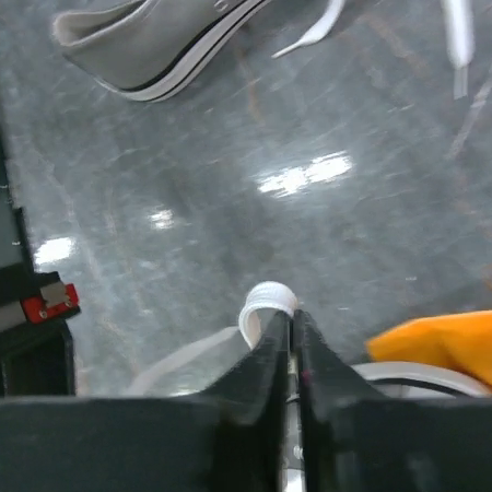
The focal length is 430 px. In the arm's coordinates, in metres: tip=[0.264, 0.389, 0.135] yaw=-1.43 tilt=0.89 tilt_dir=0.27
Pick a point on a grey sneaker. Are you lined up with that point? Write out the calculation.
Grey sneaker: pixel (143, 48)
Going straight down, the gripper lands at: (324, 299)
Offset right in the image ≈ -0.094 m
Offset up in the image ≈ 0.141 m
Image right, in the arm's axes = (cos(yaw), sin(yaw)) = (cos(-1.43), sin(-1.43)) = (0.140, -0.990)
Image up, in the arm's axes = (-sin(yaw), cos(yaw)) = (0.990, 0.140)
Move = offset right × image right + offset up × image up = -0.094 × (0.140, -0.990) + 0.141 × (0.990, 0.140) = (0.126, 0.113) m
Target = tip + move = (0.264, 0.389) + (0.126, 0.113) = (0.390, 0.502) m
Distance to move = √(0.126² + 0.113²) = 0.169 m
Lined up (within 0.02 m)? 0.169 ≥ 0.02, so no
